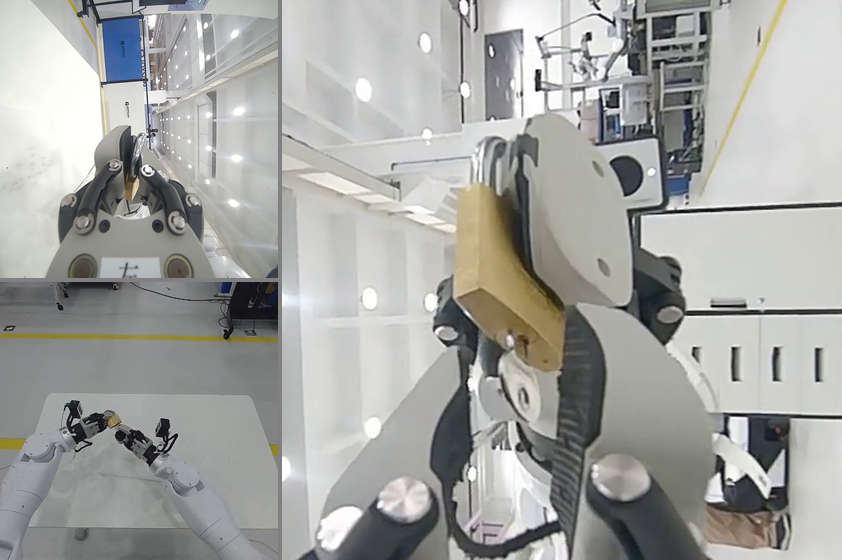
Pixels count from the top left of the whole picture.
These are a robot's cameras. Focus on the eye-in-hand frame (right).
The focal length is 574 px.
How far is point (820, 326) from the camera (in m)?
1.892
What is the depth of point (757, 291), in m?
1.994
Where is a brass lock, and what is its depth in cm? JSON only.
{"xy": [498, 281], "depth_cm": 17.3}
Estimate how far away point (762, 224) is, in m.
2.000
